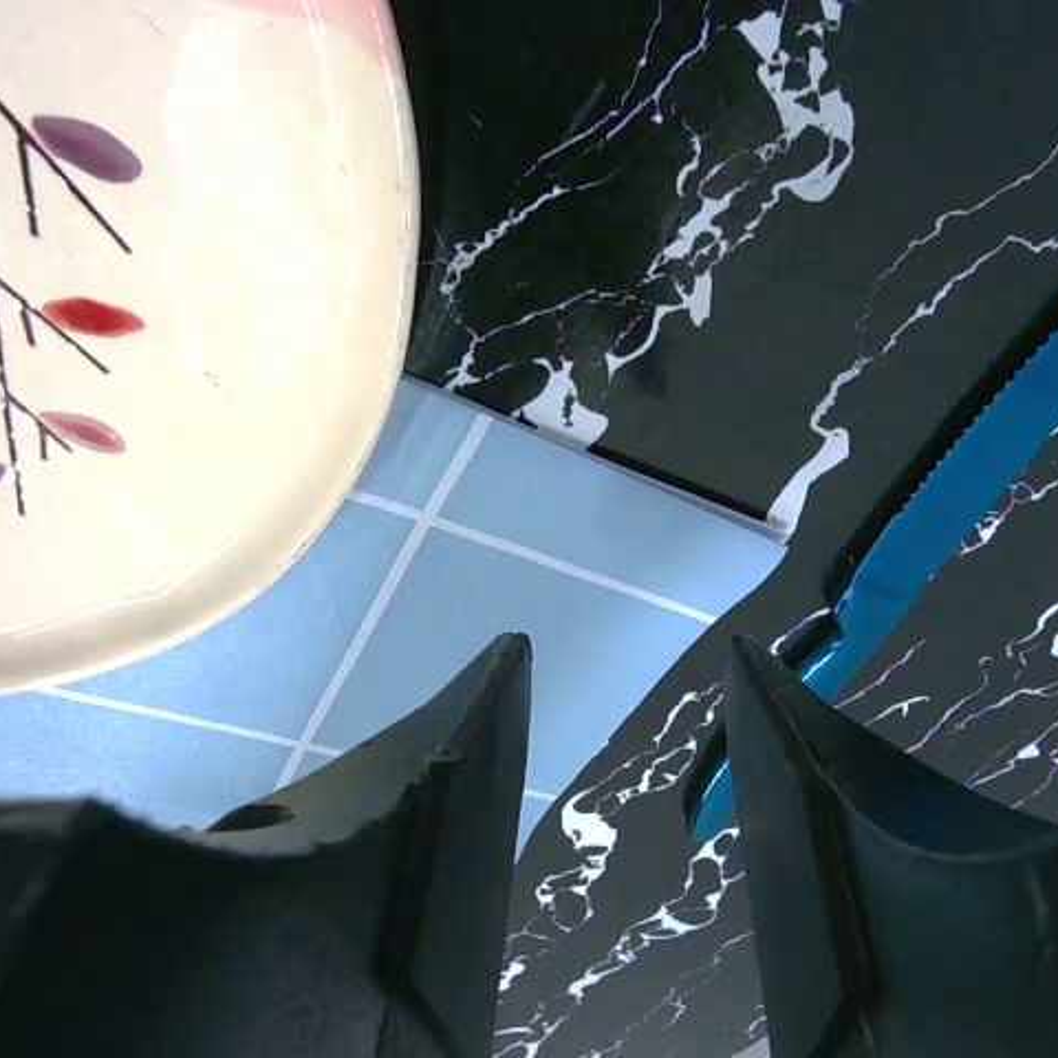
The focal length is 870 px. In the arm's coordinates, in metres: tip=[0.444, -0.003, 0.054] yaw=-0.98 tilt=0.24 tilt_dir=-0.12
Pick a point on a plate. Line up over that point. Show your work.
Plate: pixel (173, 186)
Where the gripper would land: (592, 500)
Gap right in the picture ≈ -0.060 m
Gap up in the picture ≈ 0.072 m
Picture right, in the arm's axes = (cos(yaw), sin(yaw)) = (cos(-0.98), sin(-0.98)) = (0.557, -0.830)
Picture up, in the arm's axes = (-sin(yaw), cos(yaw)) = (0.830, 0.557)
Move = gap right × picture right + gap up × picture up = -0.060 × (0.557, -0.830) + 0.072 × (0.830, 0.557) = (0.026, 0.090) m
Goal = tip + move = (0.444, -0.003) + (0.026, 0.090) = (0.470, 0.087) m
Length of the move = √(0.026² + 0.090²) = 0.094 m
Lined up to begin with (within 0.02 m)? 0.094 ≥ 0.02, so no
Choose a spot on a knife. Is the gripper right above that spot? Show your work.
Knife: pixel (1010, 430)
Where the gripper would land: (592, 500)
Gap right in the picture ≈ 0.089 m
Gap up in the picture ≈ 0.012 m
Picture right, in the arm's axes = (cos(yaw), sin(yaw)) = (cos(-0.98), sin(-0.98)) = (0.557, -0.830)
Picture up, in the arm's axes = (-sin(yaw), cos(yaw)) = (0.830, 0.557)
Move = gap right × picture right + gap up × picture up = 0.089 × (0.557, -0.830) + 0.012 × (0.830, 0.557) = (0.060, -0.067) m
Goal = tip + move = (0.444, -0.003) + (0.060, -0.067) = (0.504, -0.070) m
Length of the move = √(0.060² + (-0.067)²) = 0.090 m
Lined up (within 0.02 m)? 0.090 ≥ 0.02, so no
